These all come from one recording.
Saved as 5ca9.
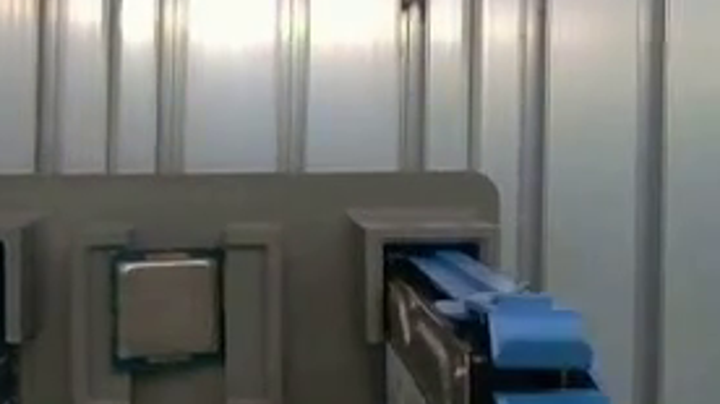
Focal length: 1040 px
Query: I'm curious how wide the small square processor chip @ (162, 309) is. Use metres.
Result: 0.032
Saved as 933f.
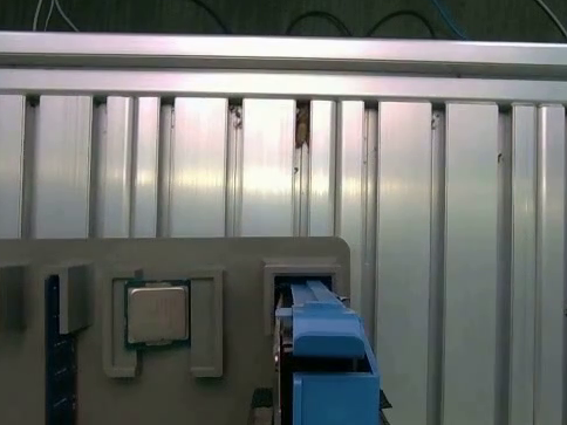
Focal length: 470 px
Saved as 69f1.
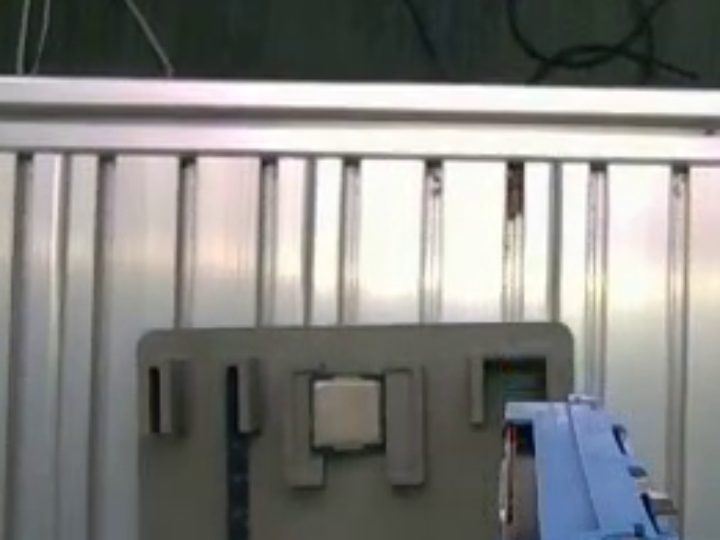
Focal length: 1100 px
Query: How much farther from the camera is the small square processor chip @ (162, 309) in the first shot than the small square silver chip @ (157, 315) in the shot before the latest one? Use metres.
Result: 0.071
